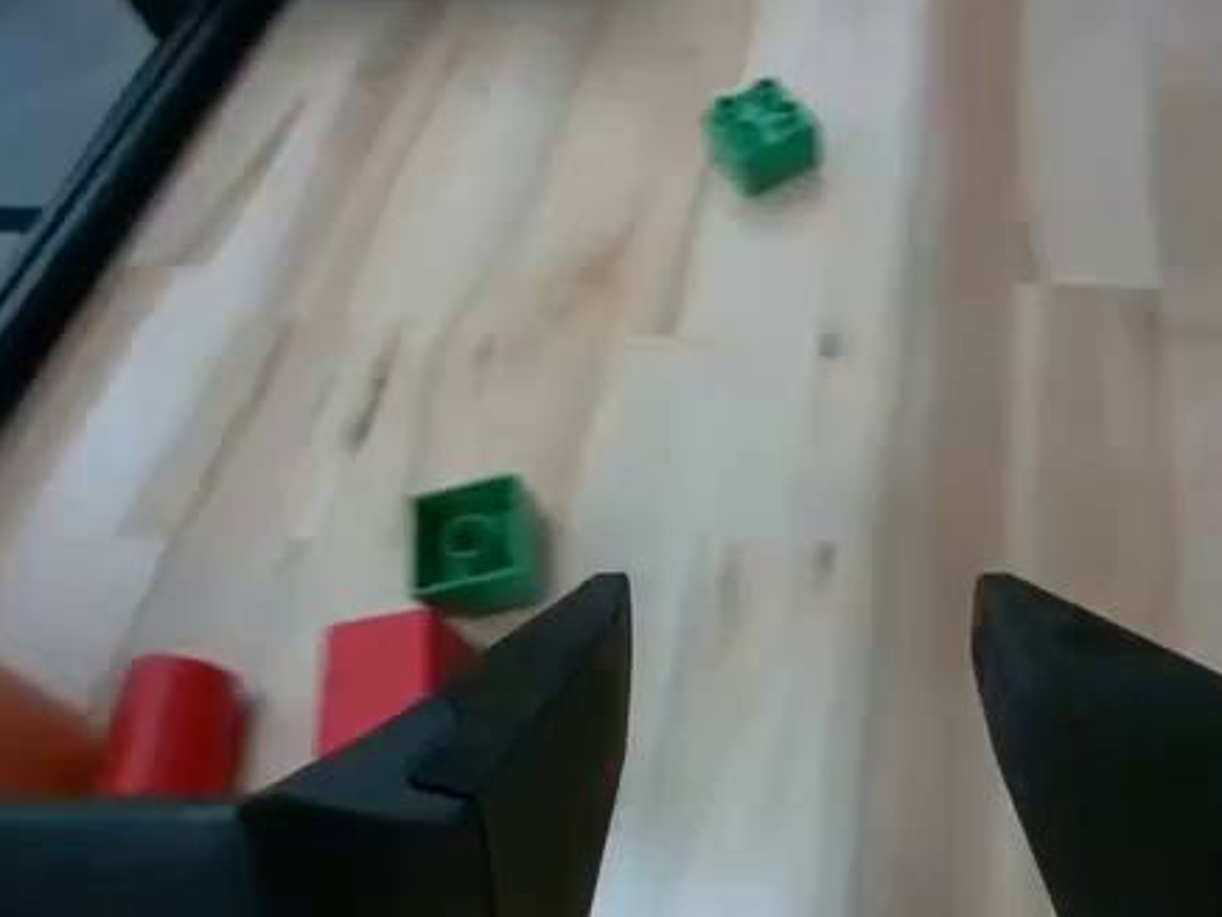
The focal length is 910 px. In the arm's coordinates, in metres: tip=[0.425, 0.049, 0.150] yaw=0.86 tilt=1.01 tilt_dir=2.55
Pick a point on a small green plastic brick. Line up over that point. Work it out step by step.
Small green plastic brick: pixel (760, 133)
Going straight down, the gripper lands at: (868, 885)
Gap right in the picture: about -0.013 m
Gap up in the picture: about 0.242 m
Picture right, in the arm's axes = (cos(yaw), sin(yaw)) = (cos(0.86), sin(0.86)) = (0.652, 0.758)
Picture up, in the arm's axes = (-sin(yaw), cos(yaw)) = (-0.758, 0.652)
Move = gap right * picture right + gap up * picture up = -0.013 * (0.652, 0.758) + 0.242 * (-0.758, 0.652) = (-0.192, 0.148) m
Target = tip + move = (0.425, 0.049) + (-0.192, 0.148) = (0.233, 0.197) m
Length of the move = sqrt((-0.192)^2 + 0.148^2) = 0.242 m
Lined up before the move (within 0.02 m)? 0.242 >= 0.02, so no
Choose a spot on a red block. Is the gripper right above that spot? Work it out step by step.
Red block: pixel (393, 654)
Going straight down, the gripper lands at: (868, 885)
Gap right in the picture: about -0.114 m
Gap up in the picture: about 0.051 m
Picture right, in the arm's axes = (cos(yaw), sin(yaw)) = (cos(0.86), sin(0.86)) = (0.652, 0.758)
Picture up, in the arm's axes = (-sin(yaw), cos(yaw)) = (-0.758, 0.652)
Move = gap right * picture right + gap up * picture up = -0.114 * (0.652, 0.758) + 0.051 * (-0.758, 0.652) = (-0.113, -0.053) m
Target = tip + move = (0.425, 0.049) + (-0.113, -0.053) = (0.312, -0.004) m
Length of the move = sqrt((-0.113)^2 + (-0.053)^2) = 0.125 m
Lined up (within 0.02 m)? 0.125 >= 0.02, so no
